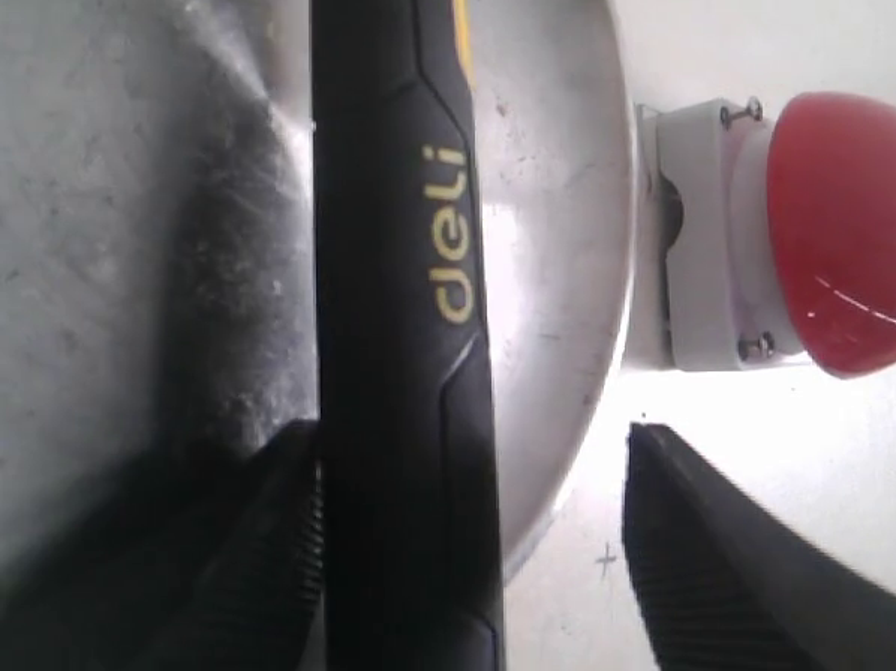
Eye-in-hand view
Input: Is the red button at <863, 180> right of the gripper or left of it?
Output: Right!
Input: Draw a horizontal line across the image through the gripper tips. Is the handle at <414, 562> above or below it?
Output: In the image, the handle at <414, 562> is below the gripper tips.
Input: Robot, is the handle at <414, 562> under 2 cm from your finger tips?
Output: no
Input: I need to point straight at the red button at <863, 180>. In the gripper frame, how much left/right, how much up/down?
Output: Go 10.5 cm right and 2.5 cm up.
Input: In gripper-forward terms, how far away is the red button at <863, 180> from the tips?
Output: Close to 10.0 cm.
